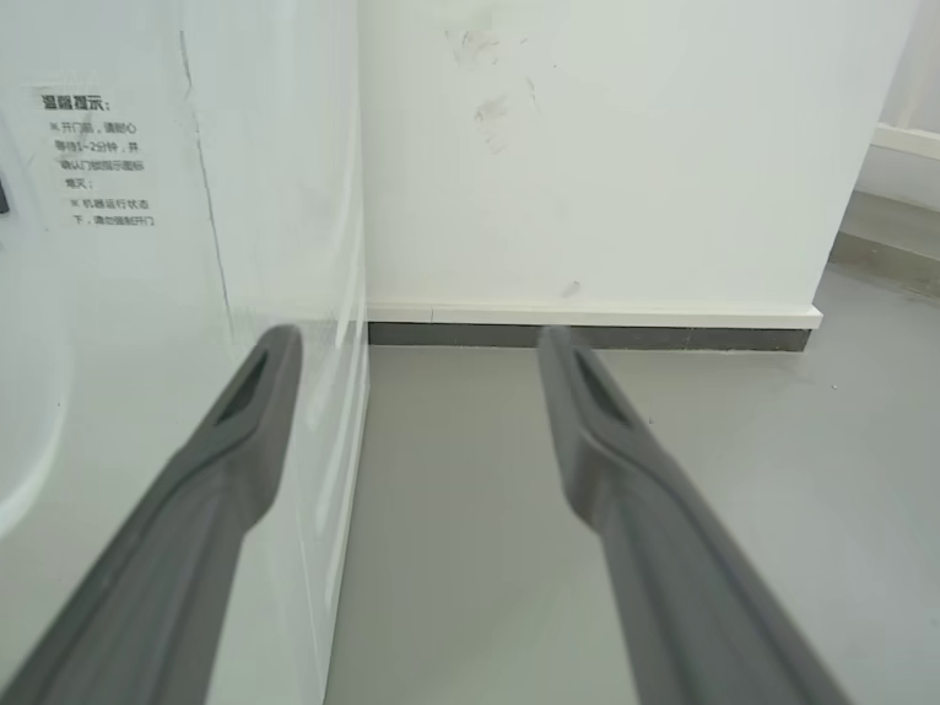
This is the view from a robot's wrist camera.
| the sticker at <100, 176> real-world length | 5.0 centimetres |
